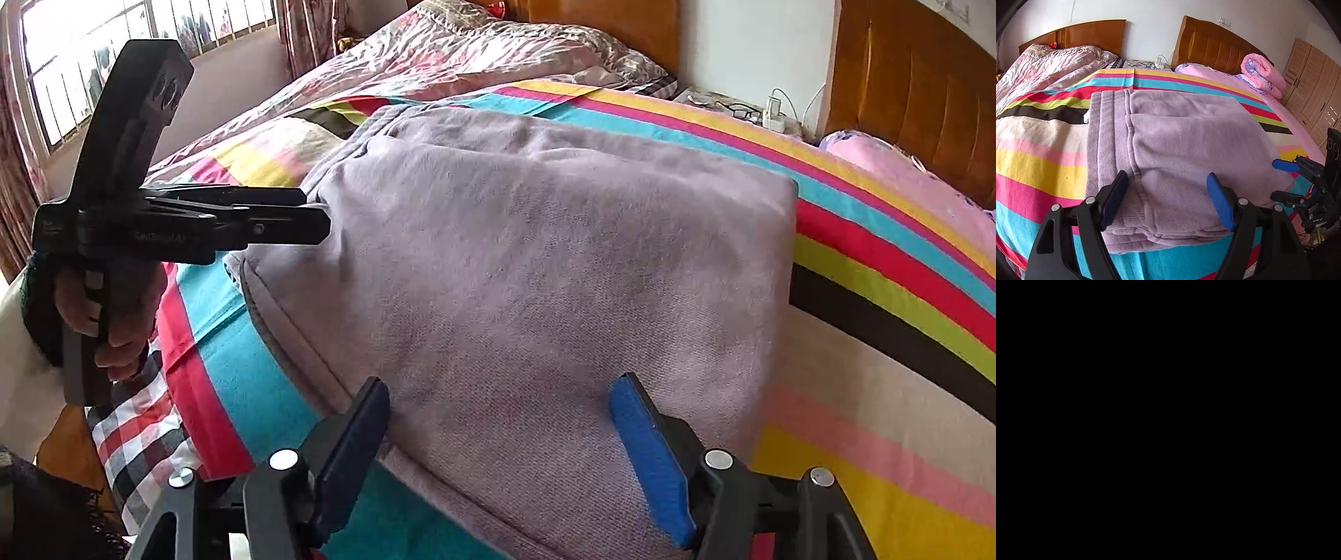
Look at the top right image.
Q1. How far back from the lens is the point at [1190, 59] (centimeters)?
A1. Depth: 129.0 cm.

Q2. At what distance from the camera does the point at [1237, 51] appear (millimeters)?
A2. It's about 1290 mm away.

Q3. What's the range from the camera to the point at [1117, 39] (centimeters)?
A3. I'd estimate 104.1 cm.

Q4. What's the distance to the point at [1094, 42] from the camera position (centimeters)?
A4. The camera is 96.6 cm from the point at [1094, 42].

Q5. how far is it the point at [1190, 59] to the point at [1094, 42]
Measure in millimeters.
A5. approx 1087 mm

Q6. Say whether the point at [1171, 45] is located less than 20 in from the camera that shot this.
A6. No

